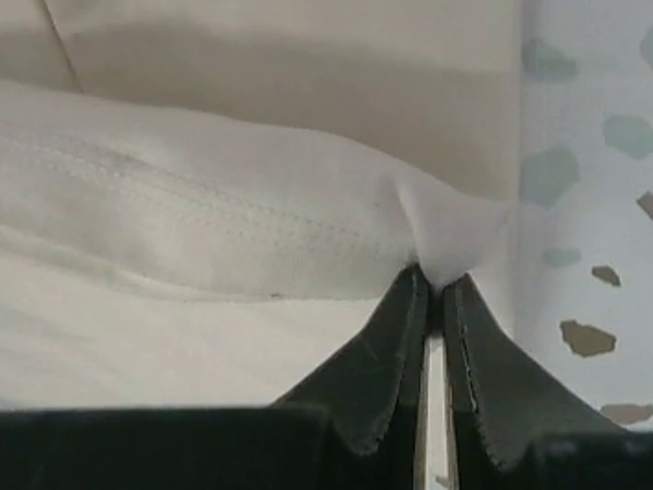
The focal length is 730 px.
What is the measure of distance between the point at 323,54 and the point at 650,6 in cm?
8.2

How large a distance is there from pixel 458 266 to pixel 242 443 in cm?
10.8

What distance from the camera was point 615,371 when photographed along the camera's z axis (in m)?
0.236

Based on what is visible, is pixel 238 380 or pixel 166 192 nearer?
pixel 166 192

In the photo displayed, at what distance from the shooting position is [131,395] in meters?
0.309

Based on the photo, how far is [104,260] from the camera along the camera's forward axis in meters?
0.157

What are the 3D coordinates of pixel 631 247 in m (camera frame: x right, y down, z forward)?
(0.089, 0.001, 0.203)

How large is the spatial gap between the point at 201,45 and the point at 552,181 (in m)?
0.102

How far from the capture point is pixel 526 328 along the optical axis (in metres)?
0.236

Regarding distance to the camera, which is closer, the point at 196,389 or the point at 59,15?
the point at 59,15

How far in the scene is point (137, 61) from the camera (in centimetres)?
20.4

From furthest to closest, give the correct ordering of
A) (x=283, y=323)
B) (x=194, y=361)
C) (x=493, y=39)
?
(x=194, y=361)
(x=283, y=323)
(x=493, y=39)

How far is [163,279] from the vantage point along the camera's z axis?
0.156m

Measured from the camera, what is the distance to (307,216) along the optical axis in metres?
0.144

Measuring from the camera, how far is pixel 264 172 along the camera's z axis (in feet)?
0.481

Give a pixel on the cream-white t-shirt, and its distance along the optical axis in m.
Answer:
(117,209), 0.153 m

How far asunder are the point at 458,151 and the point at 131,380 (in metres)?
0.172

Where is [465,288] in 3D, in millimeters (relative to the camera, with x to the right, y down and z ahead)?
(25, 8, 129)
